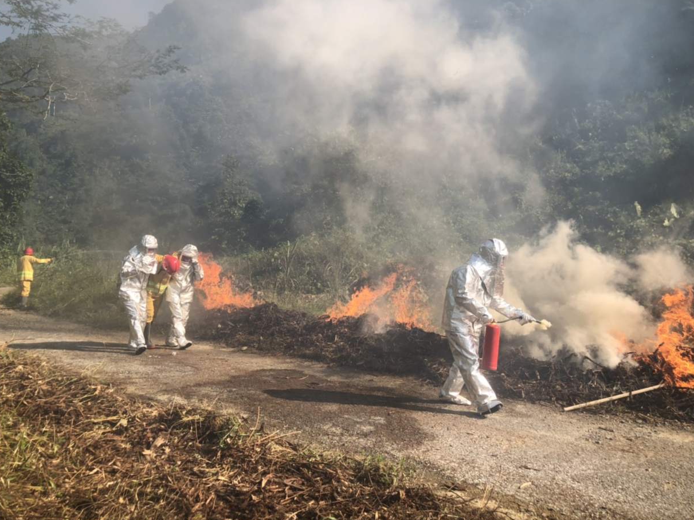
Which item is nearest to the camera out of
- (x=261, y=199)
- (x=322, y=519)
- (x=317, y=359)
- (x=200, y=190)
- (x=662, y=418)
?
(x=322, y=519)

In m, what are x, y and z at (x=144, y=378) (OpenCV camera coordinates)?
(-2.80, 1.64, 7.16)

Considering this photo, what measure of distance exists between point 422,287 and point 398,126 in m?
10.3

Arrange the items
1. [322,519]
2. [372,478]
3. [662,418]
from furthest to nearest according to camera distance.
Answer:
[662,418], [372,478], [322,519]

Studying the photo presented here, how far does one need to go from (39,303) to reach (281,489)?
490 inches

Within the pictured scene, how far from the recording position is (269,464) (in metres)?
4.16

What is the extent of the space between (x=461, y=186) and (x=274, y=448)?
1867cm

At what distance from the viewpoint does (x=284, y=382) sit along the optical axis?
24.6 ft

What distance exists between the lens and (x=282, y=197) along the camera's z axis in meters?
24.5

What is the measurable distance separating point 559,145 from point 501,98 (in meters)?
3.37

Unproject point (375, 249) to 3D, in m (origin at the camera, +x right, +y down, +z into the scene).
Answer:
(1.00, -0.36, 18.52)

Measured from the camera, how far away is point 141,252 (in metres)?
9.16

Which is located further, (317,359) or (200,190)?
(200,190)

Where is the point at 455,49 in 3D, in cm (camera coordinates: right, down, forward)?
(454, -882, 2171)

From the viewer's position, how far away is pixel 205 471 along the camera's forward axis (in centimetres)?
399

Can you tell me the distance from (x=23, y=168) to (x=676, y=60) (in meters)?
27.2

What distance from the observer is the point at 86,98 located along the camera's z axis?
18183 mm

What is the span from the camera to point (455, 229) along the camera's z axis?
65.2ft

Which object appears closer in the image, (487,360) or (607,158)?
(487,360)

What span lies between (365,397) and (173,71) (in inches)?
3048

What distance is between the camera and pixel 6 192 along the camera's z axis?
22.3 m

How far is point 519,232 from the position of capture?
65.9 ft
